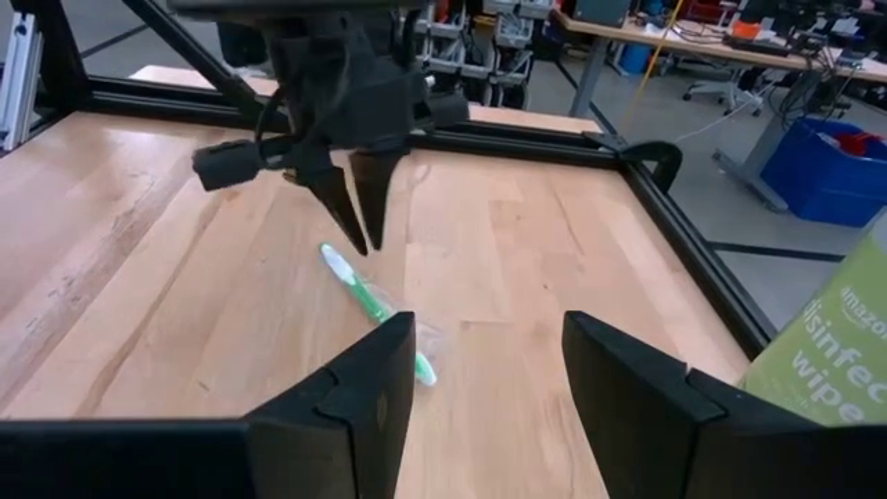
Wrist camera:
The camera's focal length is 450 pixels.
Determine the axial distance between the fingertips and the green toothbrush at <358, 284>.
Still 24.9 cm.
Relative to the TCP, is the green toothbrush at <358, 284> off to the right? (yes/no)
no
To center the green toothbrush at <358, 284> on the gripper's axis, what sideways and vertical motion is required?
You'd move 8.5 cm to the left and 10.4 cm down.
